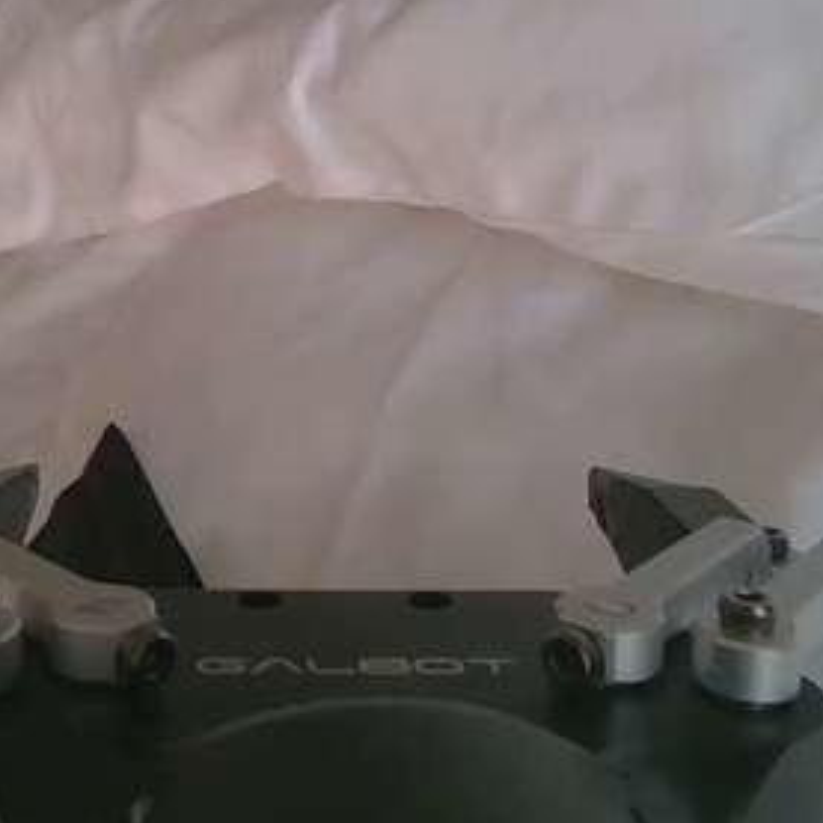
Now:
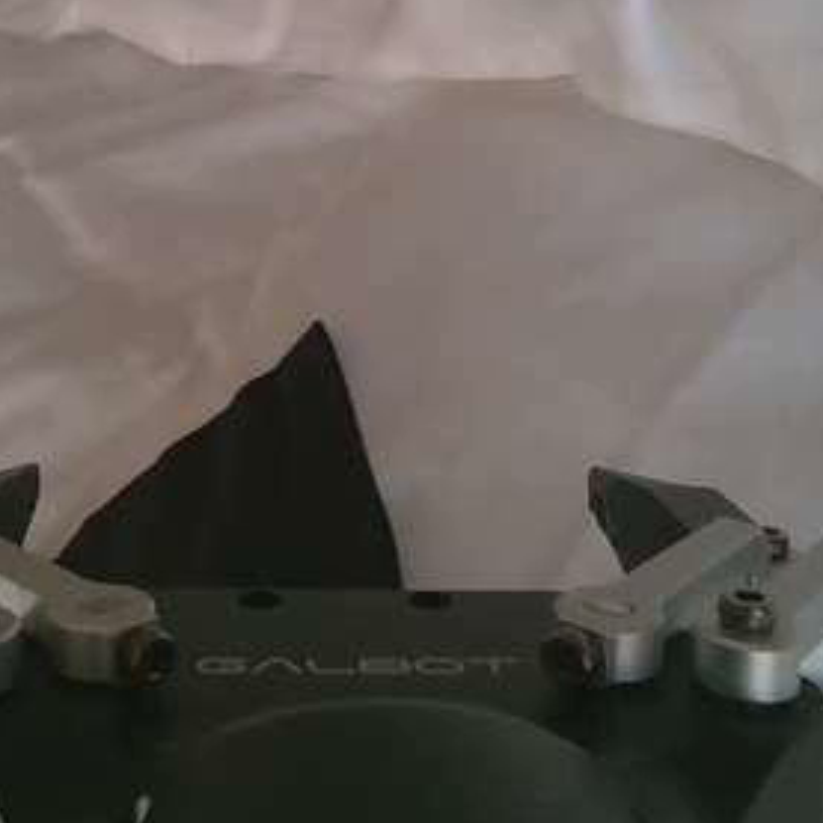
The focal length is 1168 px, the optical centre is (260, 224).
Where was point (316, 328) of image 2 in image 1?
[111, 429]
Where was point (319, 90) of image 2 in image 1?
[92, 251]
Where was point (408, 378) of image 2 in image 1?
[192, 451]
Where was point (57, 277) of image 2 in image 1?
out of view
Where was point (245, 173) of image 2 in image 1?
[39, 336]
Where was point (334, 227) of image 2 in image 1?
[117, 354]
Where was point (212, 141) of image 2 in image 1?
[6, 317]
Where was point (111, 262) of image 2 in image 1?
out of view
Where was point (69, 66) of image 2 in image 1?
out of view
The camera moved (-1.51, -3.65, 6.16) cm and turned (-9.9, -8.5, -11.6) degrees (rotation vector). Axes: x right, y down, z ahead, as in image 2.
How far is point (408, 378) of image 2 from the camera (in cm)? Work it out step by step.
Match in image 1: (192, 451)
Lens distortion: small
Without the rotation = (192, 451) rotated by (9.9, 8.5, 11.6) degrees = (341, 247)
Disparity in y = 247 - 378 = -131 px
Pixels from centre = 247 - 224 = 23 px
Depth = (focal length * move down - pixels from centre * move ahead) / disparity = (1168 * (-3.65) - 23 * 6.16) / (-131) = (-4263.2 - 141.68) / (-131) = -4404.88 / (-131) = 33.6 cm
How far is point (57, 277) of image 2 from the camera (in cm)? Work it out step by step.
Match in image 1: out of view, so can't triangulate
Depth by eye: about 56.8 cm
